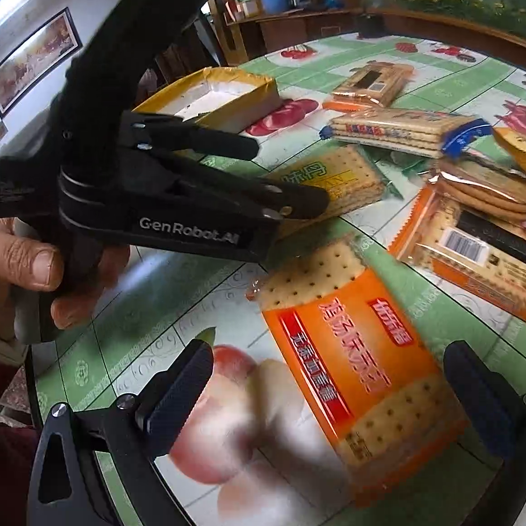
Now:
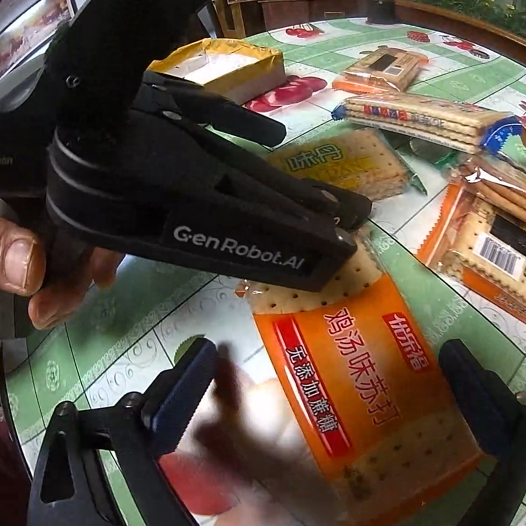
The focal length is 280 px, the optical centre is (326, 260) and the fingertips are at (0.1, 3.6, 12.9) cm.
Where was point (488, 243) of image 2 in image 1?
[453, 236]
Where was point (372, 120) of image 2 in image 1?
[353, 137]
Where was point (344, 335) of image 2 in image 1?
[337, 320]
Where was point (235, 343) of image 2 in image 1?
[241, 332]
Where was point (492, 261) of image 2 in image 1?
[457, 251]
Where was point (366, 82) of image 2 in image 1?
[352, 100]
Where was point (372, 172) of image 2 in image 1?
[351, 184]
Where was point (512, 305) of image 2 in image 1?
[481, 290]
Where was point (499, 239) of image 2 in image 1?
[465, 232]
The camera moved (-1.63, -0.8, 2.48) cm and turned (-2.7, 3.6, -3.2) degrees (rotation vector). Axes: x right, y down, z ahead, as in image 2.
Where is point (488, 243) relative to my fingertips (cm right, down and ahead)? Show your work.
In image 1: (453, 236)
Lens distortion: too large to triangulate
Estimated depth ≈ 11.5 cm
Right of the camera ≈ 7.5 cm
Down from the camera ≈ -0.8 cm
Offset = (right, down, depth) − fingertips = (7.5, -0.8, 11.5) − (0.1, 3.6, 12.9) = (7.4, -4.4, -1.4) cm
Between the fingers? no
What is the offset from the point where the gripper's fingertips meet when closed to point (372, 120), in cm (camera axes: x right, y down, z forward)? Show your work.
In image 1: (353, 137)
Lens distortion: noticeable, but triangulation still works here
With the camera's turn undone = (353, 137) rotated by (2.7, -3.6, 3.2) degrees = (343, 123)
Shift in x = 343 − 372 = -29 px
Pixels from centre = 343 − 326 = 17 px
Depth = (focal length × move right − pixels from centre × move ahead) / shift = (280 × (-1.63) − 17 × 2.48) / (-29) = (-456.4 − 42.16) / (-29) = -498.56 / (-29) = 17.2 cm
Right of the camera ≈ 3.1 cm
Down from the camera ≈ -9.5 cm
Offset = (right, down, depth) − fingertips = (3.1, -9.5, 17.2) − (0.1, 3.6, 12.9) = (3.0, -13.1, 4.3) cm
Between the fingers? no
